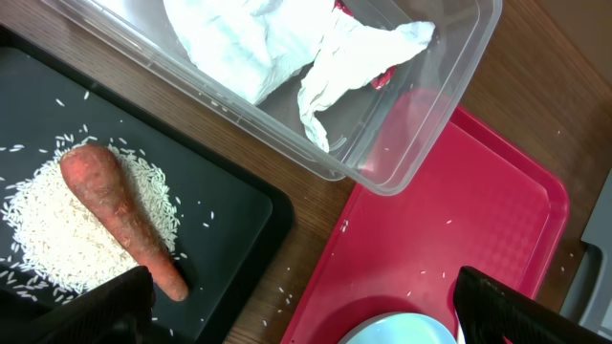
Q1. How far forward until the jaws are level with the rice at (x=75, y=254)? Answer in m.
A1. The rice at (x=75, y=254) is 0.122 metres ahead.

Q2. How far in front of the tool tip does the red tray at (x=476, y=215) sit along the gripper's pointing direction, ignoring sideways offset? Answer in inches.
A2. About 9.5 inches, forward only.

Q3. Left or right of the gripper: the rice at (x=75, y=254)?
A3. Looks like left.

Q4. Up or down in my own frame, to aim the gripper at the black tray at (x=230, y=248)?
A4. For pointing at the black tray at (x=230, y=248), the required vertical shift in gripper coordinates is down.

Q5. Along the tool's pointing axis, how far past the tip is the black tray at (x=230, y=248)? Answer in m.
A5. The black tray at (x=230, y=248): 0.157 metres.

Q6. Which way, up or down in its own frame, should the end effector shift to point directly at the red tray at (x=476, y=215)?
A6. To aim directly at the red tray at (x=476, y=215), the end effector must shift, in its own frame, down.

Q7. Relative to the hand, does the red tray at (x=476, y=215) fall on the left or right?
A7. Right, no doubt.

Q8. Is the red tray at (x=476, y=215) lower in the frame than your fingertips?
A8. No.

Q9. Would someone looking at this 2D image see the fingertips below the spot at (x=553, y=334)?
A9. No.

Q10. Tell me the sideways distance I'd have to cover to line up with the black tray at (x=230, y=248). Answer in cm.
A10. 7.0 centimetres to the left to line up with the black tray at (x=230, y=248).

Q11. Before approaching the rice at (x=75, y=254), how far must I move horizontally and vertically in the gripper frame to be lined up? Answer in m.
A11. To line the gripper up with the rice at (x=75, y=254) in its own frame, it should move 0.186 metres to the left and 0.096 metres down.

